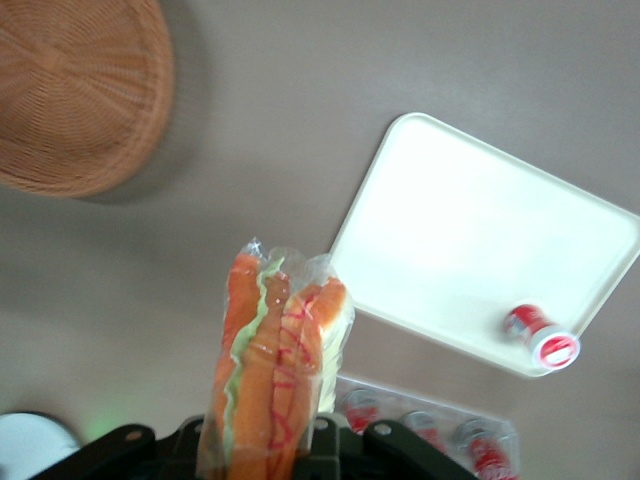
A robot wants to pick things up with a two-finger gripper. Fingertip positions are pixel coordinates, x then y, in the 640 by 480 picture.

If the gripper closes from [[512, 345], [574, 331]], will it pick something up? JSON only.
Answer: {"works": true}

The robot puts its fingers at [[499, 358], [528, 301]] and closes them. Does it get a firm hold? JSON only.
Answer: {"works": false, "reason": "slips"}

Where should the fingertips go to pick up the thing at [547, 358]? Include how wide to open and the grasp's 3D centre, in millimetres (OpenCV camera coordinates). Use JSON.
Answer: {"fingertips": [[518, 359], [565, 319]], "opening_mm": 80, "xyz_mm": [291, 126, 512]}

